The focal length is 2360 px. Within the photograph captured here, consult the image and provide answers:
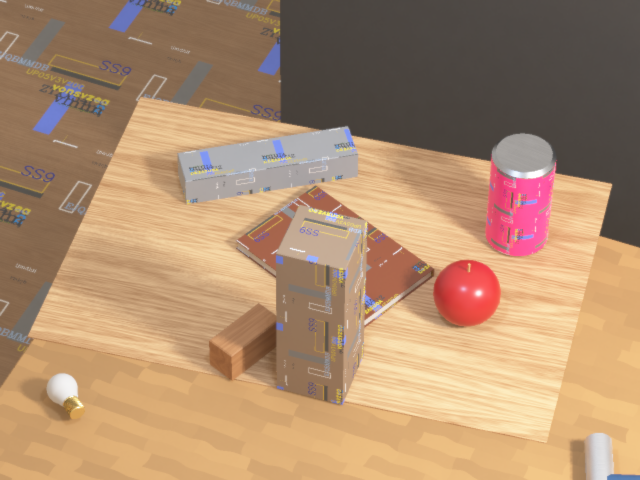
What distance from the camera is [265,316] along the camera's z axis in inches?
92.90

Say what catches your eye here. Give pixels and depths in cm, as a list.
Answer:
- block (243,342): 233.5 cm
- box (320,303): 223.4 cm

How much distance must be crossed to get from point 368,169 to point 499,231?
18.7cm

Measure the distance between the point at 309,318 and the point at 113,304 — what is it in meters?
0.26

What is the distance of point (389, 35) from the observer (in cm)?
282.1

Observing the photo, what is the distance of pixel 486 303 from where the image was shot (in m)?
2.37

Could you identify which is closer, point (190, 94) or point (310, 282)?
point (310, 282)

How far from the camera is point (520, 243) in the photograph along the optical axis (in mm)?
2454

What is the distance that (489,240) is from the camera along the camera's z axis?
8.128 ft

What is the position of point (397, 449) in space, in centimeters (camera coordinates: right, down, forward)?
(7.5, 20.3, 229.3)

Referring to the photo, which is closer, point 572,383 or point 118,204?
point 572,383

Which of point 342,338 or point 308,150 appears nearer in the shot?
point 342,338

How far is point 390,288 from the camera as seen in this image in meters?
2.42

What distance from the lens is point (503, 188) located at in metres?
2.41

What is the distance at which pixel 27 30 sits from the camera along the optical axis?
3651 mm

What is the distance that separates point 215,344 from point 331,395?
12.5 centimetres

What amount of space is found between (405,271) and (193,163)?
263 millimetres

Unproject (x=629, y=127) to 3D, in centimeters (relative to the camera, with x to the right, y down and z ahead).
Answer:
(36.3, -13.2, 276.8)
